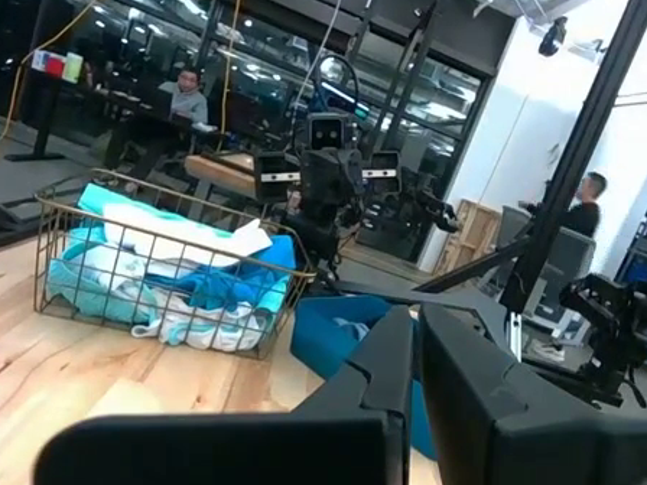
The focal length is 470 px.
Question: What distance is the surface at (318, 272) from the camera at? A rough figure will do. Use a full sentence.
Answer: The surface at (318, 272) has a depth from the camera of 30 inches.

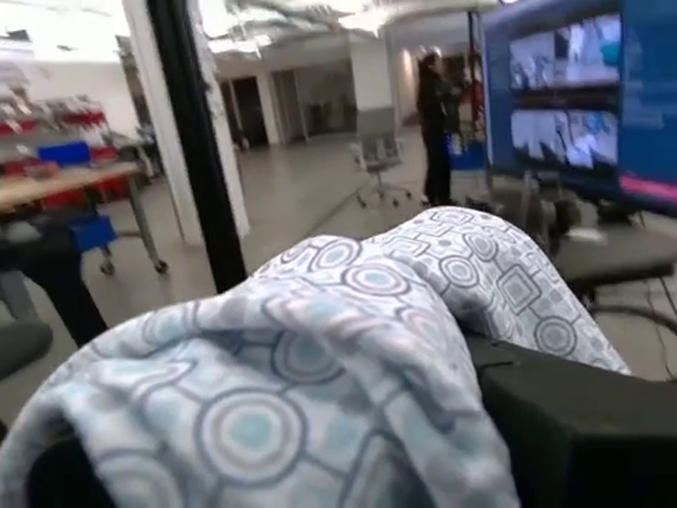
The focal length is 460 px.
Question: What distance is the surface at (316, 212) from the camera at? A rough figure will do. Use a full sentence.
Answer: The surface at (316, 212) has a depth from the camera of 194 inches.

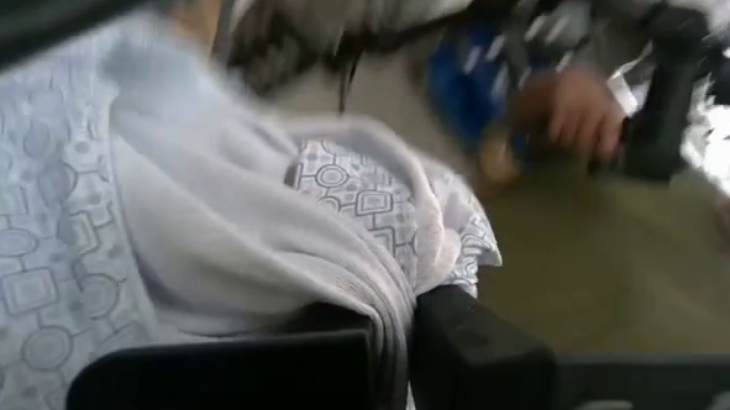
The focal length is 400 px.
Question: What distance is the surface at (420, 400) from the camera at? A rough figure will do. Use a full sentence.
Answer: The surface at (420, 400) has a depth from the camera of 3 inches.

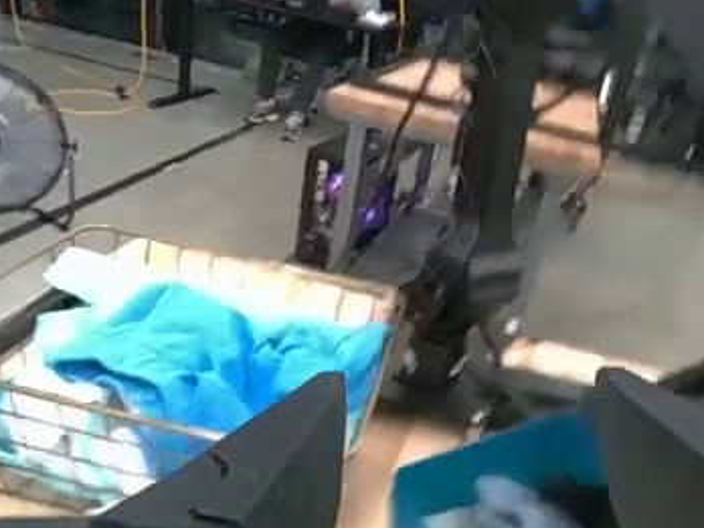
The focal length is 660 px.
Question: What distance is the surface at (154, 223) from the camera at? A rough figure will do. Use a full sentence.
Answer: The surface at (154, 223) has a depth from the camera of 110 inches.

